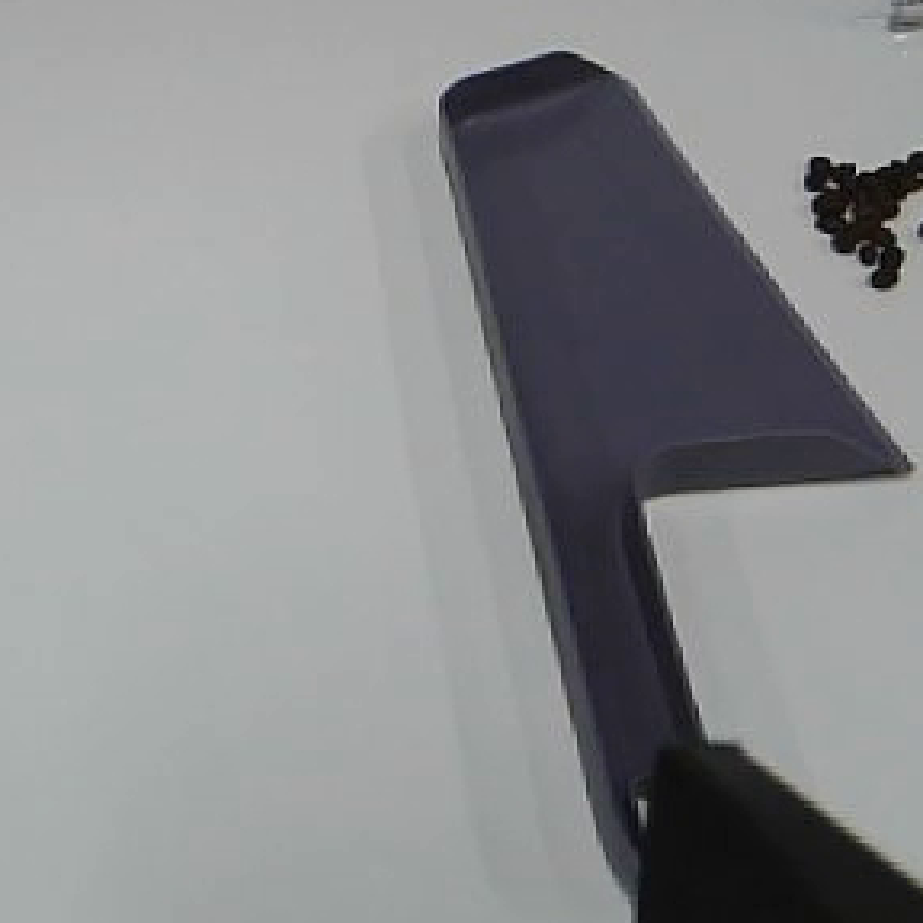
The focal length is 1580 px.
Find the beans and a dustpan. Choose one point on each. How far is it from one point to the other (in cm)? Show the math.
Beans: pixel (876, 206), depth ≈ 56.5 cm
Dustpan: pixel (629, 379), depth ≈ 50.9 cm
Difference across the image ≈ 11.9 cm
Depth difference = 56.5 − 50.9 = 5.6 cm
Straight-line distance = √(difference across the image² + depth difference²) = √(11.9² + 5.6²) = 13.2 cm
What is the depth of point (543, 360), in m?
0.516
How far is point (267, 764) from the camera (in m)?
0.421
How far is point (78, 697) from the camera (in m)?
0.439
